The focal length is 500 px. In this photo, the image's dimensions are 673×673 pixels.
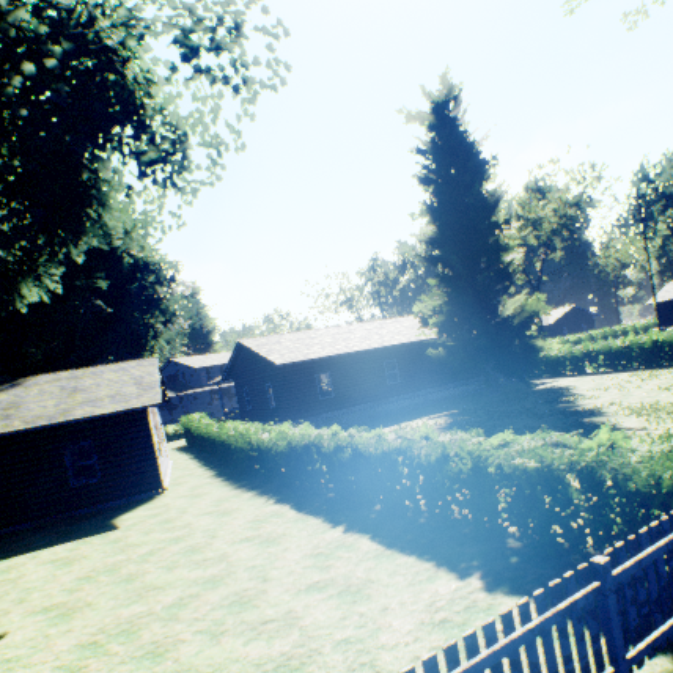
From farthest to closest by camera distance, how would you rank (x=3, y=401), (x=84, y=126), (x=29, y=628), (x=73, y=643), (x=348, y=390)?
1. (x=348, y=390)
2. (x=3, y=401)
3. (x=84, y=126)
4. (x=29, y=628)
5. (x=73, y=643)

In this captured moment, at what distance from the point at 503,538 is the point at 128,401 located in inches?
620

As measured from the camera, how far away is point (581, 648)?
3984 millimetres

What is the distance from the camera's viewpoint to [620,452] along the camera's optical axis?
20.4ft

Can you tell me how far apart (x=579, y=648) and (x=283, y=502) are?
37.7 feet

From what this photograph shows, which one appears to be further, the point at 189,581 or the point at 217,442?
the point at 217,442

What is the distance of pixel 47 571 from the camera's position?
12.6 m

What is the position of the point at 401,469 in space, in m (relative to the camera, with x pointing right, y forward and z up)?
(1.46, 10.69, -2.94)

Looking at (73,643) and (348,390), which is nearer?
(73,643)

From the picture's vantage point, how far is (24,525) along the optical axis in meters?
18.7

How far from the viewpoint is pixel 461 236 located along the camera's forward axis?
33.0 meters

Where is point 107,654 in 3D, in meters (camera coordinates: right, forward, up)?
(-3.39, 7.40, -4.77)

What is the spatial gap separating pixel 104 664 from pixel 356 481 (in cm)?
707

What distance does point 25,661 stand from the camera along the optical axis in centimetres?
781

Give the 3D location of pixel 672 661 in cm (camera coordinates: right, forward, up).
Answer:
(339, 449, -327)

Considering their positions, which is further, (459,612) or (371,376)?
(371,376)

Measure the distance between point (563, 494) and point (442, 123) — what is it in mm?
30556

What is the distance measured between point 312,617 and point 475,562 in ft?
9.05

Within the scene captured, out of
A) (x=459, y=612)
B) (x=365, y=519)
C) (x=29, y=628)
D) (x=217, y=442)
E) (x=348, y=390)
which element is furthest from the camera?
(x=348, y=390)

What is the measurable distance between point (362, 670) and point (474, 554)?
3272 mm

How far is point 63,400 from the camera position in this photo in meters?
20.6

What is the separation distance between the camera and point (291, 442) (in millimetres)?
16144

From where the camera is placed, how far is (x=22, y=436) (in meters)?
19.2
